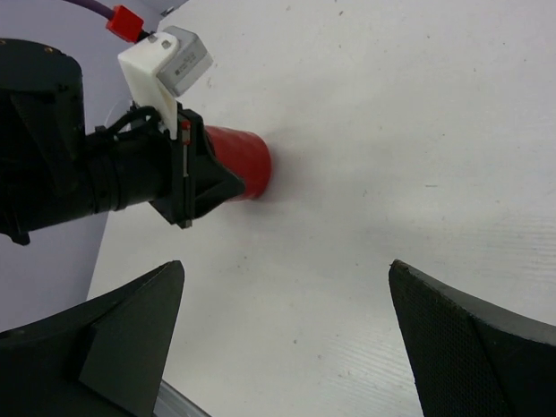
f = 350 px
How much distance lies between the red mug seen at (240, 162) and the point at (405, 140), point to point?
6.8 inches
How much distance lies between the point at (195, 302) and the point at (469, 211), point to point?
14.0 inches
How much distance lies between the point at (383, 140) and the point at (52, 394), point to point?
12.4 inches
How much distance lies between the point at (92, 158) and the point at (214, 320), point to point?
10.4 inches
Which one is deeper in the image, the red mug seen at (240, 162) or the point at (383, 140)?
the red mug seen at (240, 162)
does the point at (214, 320) sit closer to the lens than the point at (52, 394) does
Answer yes or no.
no
How far away does the point at (195, 302) sit from the point where this was shot?
18.7 inches
